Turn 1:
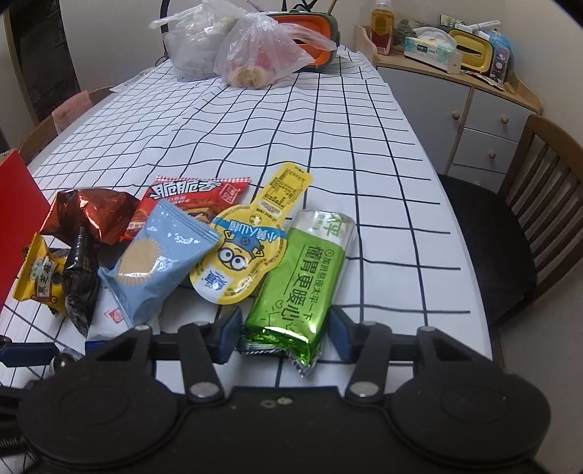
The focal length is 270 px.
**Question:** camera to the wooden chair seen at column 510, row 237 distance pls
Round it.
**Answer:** ~0.60 m

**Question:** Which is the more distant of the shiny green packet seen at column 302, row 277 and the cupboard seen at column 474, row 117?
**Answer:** the cupboard

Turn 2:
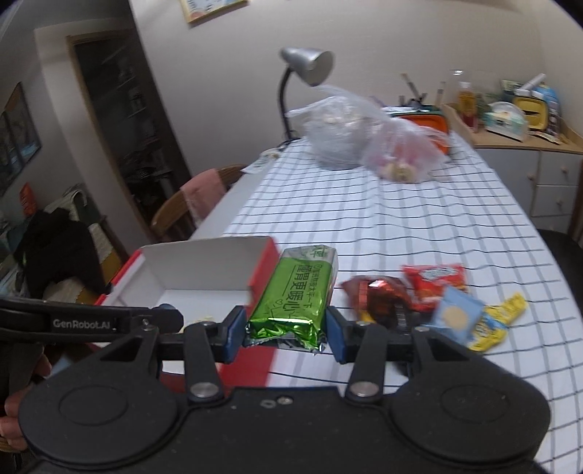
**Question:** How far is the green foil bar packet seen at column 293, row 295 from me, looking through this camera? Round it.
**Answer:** ~0.14 m

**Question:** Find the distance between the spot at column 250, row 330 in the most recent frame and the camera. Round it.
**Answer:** ~0.13 m

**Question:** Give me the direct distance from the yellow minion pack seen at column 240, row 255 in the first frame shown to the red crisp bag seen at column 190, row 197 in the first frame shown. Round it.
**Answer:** ~0.08 m

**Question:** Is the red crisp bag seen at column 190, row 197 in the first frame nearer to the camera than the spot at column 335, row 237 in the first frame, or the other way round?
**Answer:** the spot at column 335, row 237 in the first frame

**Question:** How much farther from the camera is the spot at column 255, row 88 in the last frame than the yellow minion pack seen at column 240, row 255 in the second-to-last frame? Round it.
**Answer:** 0.85 m

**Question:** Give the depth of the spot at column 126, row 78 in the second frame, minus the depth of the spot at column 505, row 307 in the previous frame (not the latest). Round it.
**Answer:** 1.67 m

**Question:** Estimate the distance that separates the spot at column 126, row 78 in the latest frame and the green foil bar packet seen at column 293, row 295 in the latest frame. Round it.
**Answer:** ~3.45 m

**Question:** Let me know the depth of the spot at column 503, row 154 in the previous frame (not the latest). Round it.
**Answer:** ~0.64 m

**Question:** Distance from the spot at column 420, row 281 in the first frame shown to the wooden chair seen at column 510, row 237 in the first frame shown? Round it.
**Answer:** ~0.70 m

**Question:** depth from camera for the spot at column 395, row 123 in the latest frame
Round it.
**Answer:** ~0.56 m

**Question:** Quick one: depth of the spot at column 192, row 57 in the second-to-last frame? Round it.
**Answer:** ~0.50 m

